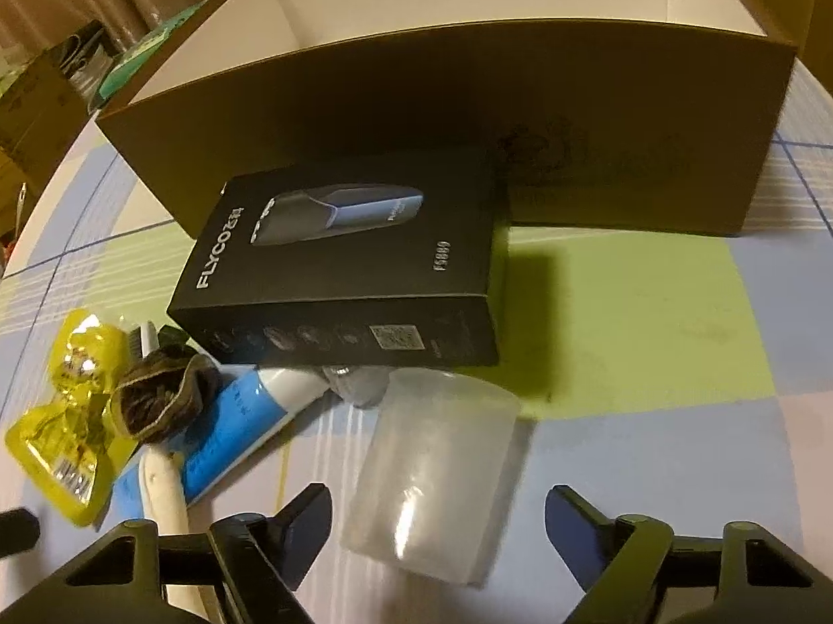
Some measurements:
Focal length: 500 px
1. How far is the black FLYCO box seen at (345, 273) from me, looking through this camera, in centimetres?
approximately 16.8cm
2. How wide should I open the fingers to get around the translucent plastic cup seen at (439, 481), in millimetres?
approximately 62mm
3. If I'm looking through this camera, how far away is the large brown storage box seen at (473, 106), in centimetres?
approximately 18.8cm
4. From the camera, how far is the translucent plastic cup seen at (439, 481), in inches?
approximately 7.6in
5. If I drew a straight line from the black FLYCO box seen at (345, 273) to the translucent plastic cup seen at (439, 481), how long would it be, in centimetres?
approximately 8.6cm
